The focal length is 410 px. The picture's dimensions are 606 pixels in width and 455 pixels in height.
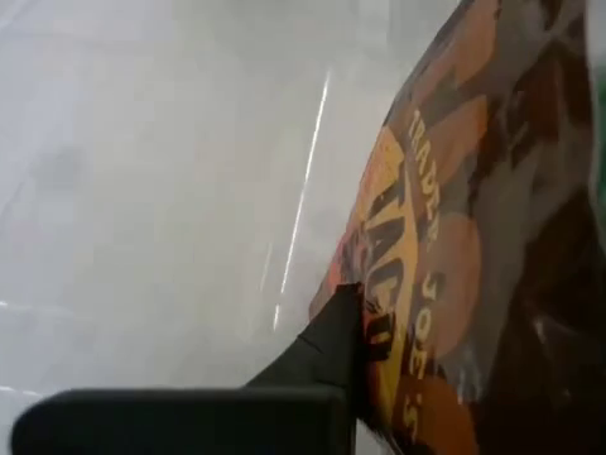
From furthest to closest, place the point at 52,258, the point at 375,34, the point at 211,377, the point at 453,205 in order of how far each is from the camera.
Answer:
the point at 375,34 → the point at 52,258 → the point at 211,377 → the point at 453,205

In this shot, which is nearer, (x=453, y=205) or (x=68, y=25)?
(x=453, y=205)

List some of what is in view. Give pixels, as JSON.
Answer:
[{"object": "orange-brown seasoning packet", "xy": [475, 228]}]

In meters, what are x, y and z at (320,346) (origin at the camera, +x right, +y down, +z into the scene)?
(0.003, 0.021, 0.071)

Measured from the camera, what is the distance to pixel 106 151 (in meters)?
0.202

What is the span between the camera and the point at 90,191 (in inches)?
7.61

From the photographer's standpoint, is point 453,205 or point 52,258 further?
point 52,258

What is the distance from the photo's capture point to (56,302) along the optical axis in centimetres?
17.3

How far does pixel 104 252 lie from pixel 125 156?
4.9 cm

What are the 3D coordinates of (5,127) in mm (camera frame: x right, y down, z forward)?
(-142, -48, 209)

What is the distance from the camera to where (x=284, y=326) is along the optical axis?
16.6 centimetres

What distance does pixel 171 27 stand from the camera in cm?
23.6

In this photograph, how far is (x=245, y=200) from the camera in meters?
0.190

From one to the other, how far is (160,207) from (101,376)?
72 millimetres

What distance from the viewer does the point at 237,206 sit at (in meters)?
0.189

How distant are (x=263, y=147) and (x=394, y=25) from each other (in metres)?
0.113

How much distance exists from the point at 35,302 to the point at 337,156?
0.468 feet

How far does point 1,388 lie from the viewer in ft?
0.523
